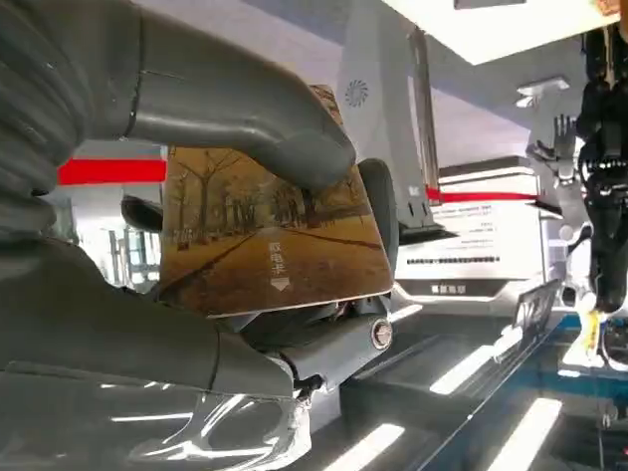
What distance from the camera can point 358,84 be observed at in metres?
1.458

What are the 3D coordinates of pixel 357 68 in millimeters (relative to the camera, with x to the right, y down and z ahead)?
(151, -569, 1462)

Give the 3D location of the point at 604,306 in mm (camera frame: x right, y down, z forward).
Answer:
(1245, 304, 1732)

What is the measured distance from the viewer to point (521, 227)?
275.75 inches

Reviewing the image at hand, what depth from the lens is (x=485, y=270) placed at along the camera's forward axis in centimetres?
738.6

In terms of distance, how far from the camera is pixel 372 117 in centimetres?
142.8

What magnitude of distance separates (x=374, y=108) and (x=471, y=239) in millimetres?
6663

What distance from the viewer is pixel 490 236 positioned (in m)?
7.325

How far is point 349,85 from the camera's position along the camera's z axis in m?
1.482

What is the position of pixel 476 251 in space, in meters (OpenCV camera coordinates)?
(2.901, 0.286, 7.480)

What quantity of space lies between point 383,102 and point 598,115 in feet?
3.441

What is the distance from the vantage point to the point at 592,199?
1.798 metres

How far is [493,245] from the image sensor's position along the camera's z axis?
287.31 inches

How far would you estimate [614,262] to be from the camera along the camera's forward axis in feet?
5.657

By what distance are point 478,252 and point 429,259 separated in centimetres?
94.5
